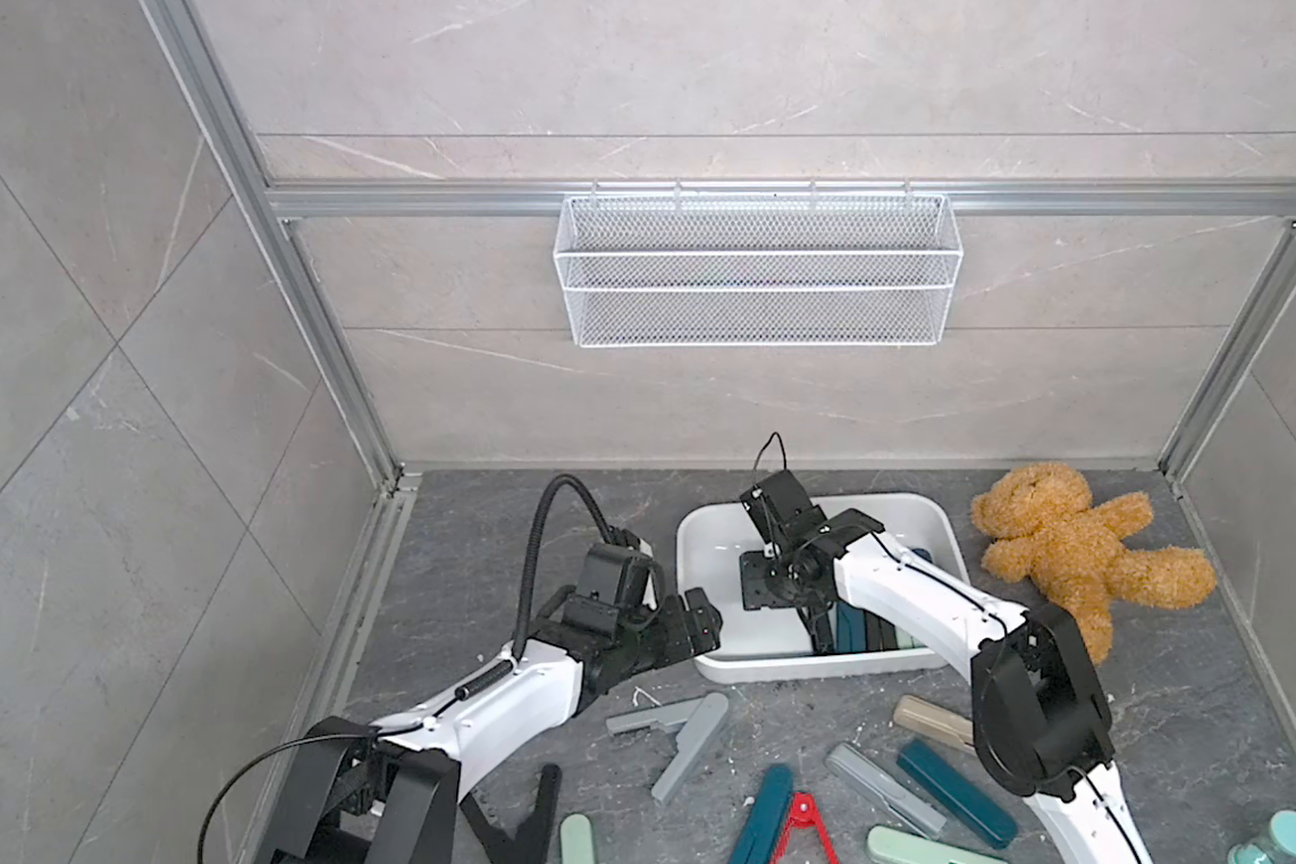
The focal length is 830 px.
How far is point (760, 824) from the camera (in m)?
0.875
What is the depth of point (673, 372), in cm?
114.7
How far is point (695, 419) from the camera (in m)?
1.197
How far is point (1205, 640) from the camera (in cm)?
104.8
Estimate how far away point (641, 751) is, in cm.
94.9
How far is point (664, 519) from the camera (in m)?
1.181
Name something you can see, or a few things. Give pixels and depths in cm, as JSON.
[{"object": "grey closed pliers", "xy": [915, 811], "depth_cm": 86.5}, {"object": "teal closed pliers", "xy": [760, 840], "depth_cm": 85.8}, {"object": "brown teddy bear", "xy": [1045, 525], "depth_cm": 107.0}, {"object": "grey open pliers", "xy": [701, 718], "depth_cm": 95.3}, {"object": "red open pliers", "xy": [802, 813], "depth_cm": 87.5}, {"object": "green sand timer", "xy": [1290, 832], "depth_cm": 79.3}]
